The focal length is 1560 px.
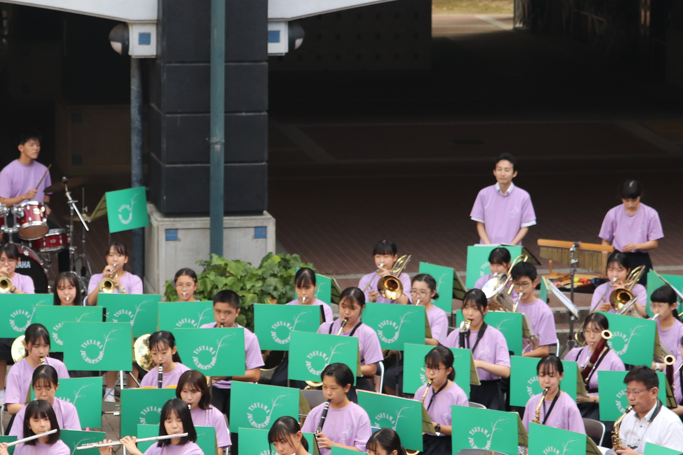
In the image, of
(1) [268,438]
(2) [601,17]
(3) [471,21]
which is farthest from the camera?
(3) [471,21]

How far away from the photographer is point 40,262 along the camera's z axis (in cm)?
1519

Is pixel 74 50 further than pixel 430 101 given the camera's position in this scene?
No

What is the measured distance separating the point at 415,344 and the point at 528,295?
131 cm

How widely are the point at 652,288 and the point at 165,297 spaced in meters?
4.63

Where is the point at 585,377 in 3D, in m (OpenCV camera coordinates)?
(1.86, 1.14, 12.00)

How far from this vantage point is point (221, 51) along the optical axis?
15.7 m

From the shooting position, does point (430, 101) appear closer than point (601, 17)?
Yes

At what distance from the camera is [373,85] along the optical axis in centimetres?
3263

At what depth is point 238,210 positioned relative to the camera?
16.4 meters

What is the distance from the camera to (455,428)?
1066 cm

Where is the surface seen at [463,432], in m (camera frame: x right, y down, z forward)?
(0.83, 1.39, 10.66)

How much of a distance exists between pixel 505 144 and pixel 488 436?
619 inches

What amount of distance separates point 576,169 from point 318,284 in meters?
10.7

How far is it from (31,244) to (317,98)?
15829 millimetres

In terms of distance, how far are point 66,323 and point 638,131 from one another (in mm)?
16672

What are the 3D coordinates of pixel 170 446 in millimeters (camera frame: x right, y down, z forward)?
(-1128, 1442, 10261)

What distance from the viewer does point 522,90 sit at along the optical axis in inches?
1246

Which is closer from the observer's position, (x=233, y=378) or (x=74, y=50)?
(x=233, y=378)

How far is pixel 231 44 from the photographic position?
15943 millimetres

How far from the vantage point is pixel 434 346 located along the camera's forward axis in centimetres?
1117

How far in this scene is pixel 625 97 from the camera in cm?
3074

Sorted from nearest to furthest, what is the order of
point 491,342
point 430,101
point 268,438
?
point 268,438 < point 491,342 < point 430,101
